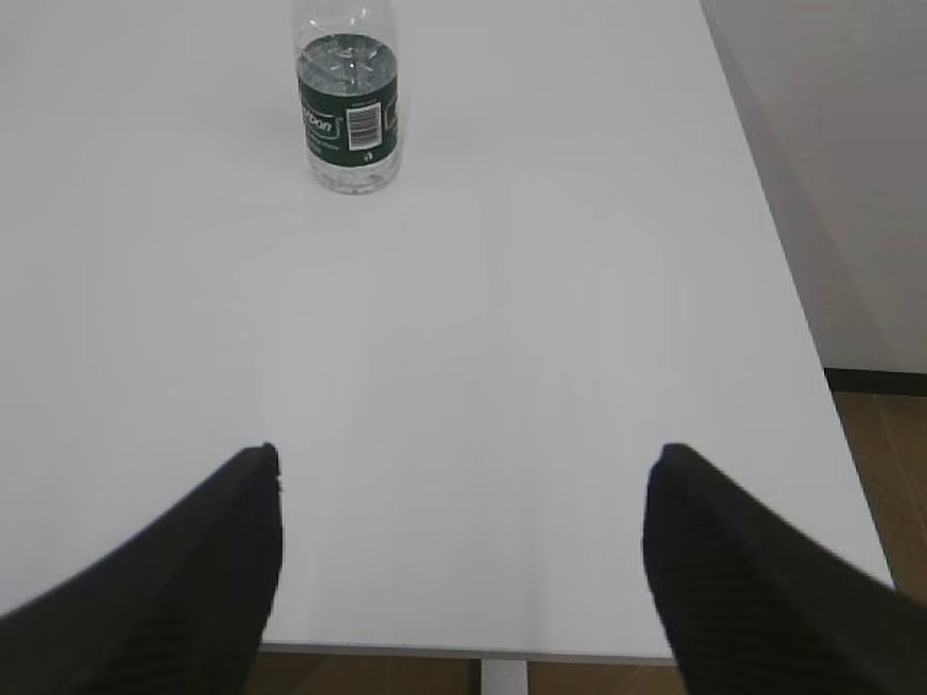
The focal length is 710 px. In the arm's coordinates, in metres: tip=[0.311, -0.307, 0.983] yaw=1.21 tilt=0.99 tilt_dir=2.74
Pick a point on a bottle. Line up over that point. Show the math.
Bottle: at (342, 36)
Where the gripper would land: (417, 655)
Error right in the image ≈ -0.050 m
Error up in the image ≈ 0.299 m
Image right, in the arm's axes = (cos(yaw), sin(yaw)) = (cos(1.21), sin(1.21)) = (0.353, 0.936)
Image up, in the arm's axes = (-sin(yaw), cos(yaw)) = (-0.936, 0.353)
Move = error right × image right + error up × image up = -0.050 × (0.353, 0.936) + 0.299 × (-0.936, 0.353) = (-0.298, 0.059) m
New position = tip + move = (0.311, -0.307) + (-0.298, 0.059) = (0.013, -0.248) m
Length of the move = √((-0.298)² + 0.059²) = 0.304 m
Lined up to begin with (within 0.02 m)? 0.304 ≥ 0.02, so no
